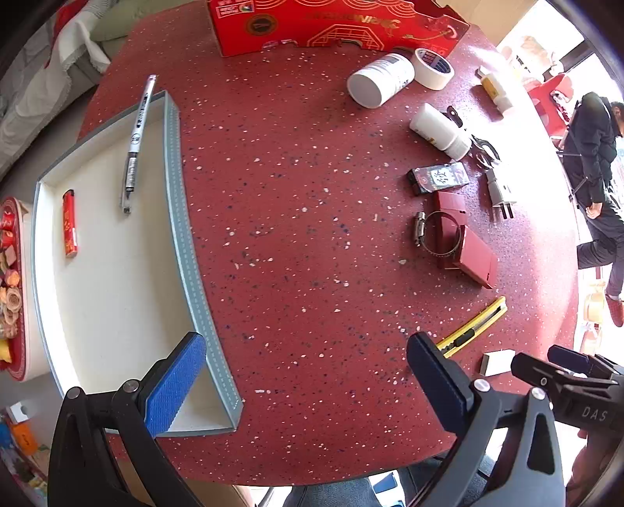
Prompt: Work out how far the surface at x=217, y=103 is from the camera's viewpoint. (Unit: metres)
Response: 0.183

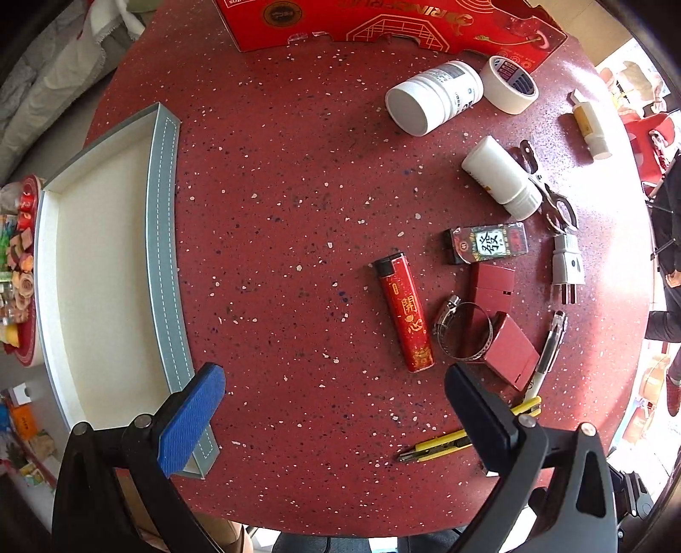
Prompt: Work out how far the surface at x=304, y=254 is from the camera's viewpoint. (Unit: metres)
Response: 0.206

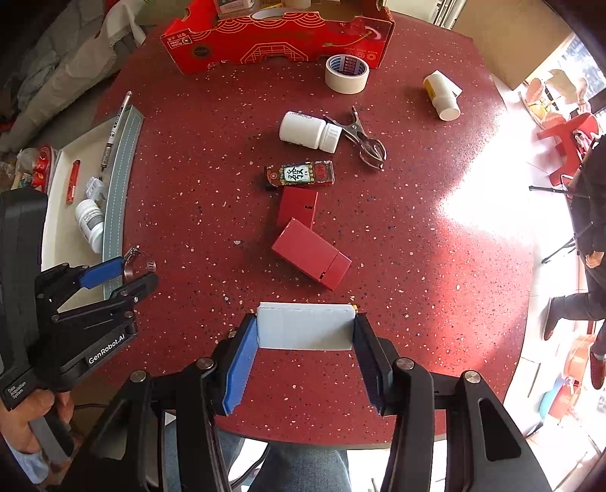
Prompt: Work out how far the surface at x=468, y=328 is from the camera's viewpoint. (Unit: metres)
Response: 0.216

